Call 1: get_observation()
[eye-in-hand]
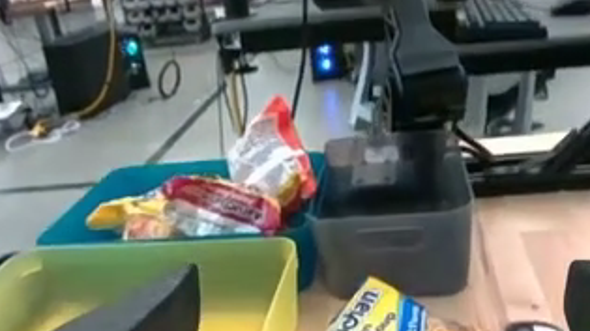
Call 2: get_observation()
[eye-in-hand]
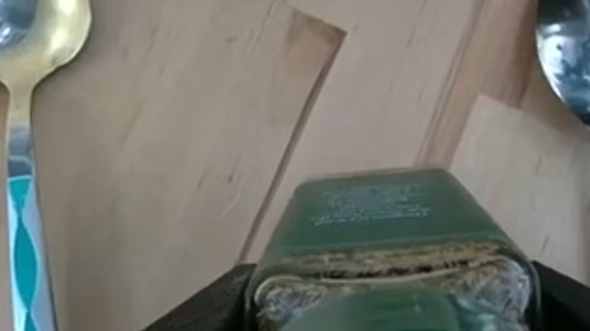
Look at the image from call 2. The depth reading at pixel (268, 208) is 17 centimeters.
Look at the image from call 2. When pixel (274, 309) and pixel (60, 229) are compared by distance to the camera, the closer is pixel (274, 309).
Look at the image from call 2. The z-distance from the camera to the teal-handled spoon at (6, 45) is 16 centimeters.
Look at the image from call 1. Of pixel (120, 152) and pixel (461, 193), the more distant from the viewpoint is pixel (120, 152).
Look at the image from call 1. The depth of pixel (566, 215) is 59 centimeters.
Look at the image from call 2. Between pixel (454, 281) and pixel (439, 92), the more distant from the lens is pixel (439, 92).
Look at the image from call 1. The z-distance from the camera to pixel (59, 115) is 460 centimeters.
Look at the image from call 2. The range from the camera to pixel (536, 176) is 18 centimeters.
